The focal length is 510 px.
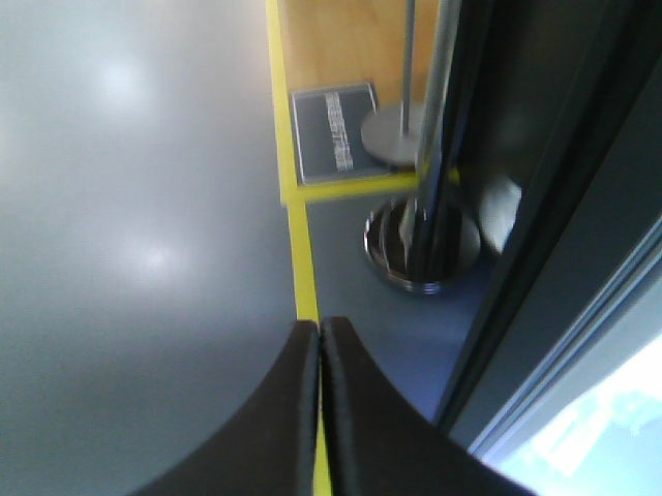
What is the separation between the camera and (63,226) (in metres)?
1.52

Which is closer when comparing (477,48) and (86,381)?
(477,48)

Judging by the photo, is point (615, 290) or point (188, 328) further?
point (188, 328)

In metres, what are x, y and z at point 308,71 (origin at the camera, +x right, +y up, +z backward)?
(-0.034, 0.552, -1.828)

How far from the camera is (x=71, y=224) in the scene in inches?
59.82

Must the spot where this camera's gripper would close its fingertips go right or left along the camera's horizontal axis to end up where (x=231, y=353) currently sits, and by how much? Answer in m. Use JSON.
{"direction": "left", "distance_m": 0.213}

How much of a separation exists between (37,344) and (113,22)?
55.14 inches

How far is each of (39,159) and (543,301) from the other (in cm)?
172.2

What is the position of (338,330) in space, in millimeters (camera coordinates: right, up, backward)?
(5, -27, -134)

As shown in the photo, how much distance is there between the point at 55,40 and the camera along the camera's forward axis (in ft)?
6.82

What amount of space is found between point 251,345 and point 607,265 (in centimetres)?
105.5

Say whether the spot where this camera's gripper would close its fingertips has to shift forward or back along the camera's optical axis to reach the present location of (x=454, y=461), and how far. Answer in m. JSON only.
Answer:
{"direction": "back", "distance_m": 0.053}

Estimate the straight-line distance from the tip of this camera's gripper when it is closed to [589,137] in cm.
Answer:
21.1

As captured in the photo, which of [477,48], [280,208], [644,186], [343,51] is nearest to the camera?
[644,186]

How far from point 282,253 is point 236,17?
45.18 inches

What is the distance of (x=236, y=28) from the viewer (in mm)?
2016

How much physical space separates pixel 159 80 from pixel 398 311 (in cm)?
122.8

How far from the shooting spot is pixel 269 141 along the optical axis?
5.412 ft

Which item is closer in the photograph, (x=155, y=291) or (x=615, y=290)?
(x=615, y=290)

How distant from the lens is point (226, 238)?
1.45 metres

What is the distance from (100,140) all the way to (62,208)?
0.28 metres

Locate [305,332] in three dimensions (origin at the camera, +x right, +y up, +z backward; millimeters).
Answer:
(-3, -22, -108)

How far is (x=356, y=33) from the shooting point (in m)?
1.92

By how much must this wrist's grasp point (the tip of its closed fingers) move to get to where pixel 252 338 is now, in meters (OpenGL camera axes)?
(-0.162, -0.247, -1.153)

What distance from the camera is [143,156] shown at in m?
1.66

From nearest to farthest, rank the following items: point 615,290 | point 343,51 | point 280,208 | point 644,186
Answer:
point 644,186 < point 615,290 < point 280,208 < point 343,51

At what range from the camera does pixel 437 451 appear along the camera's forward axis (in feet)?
0.23
